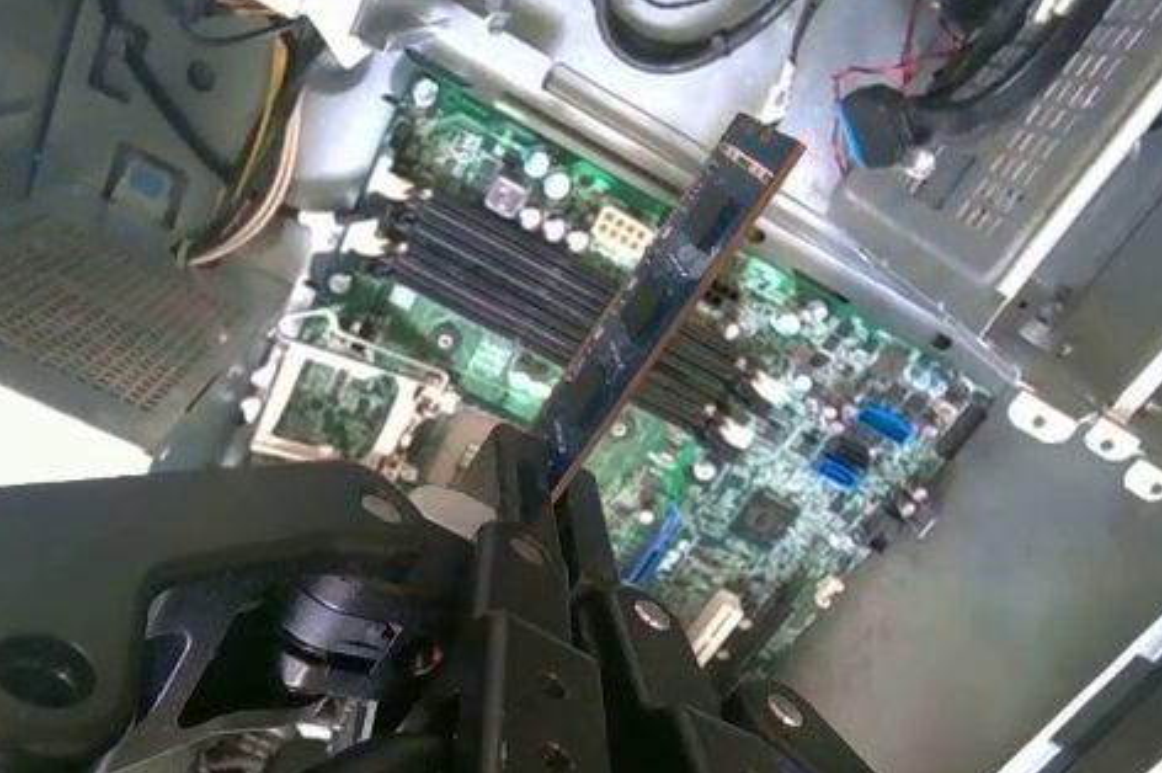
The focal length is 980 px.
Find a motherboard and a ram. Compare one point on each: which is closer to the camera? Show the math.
Motherboard: pixel (798, 486), depth ≈ 38.7 cm
Ram: pixel (675, 301), depth ≈ 14.1 cm
Comparison: 14.1 < 38.7
Closer: ram
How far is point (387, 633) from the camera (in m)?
0.113
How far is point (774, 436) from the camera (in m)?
0.377
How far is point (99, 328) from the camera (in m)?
0.272
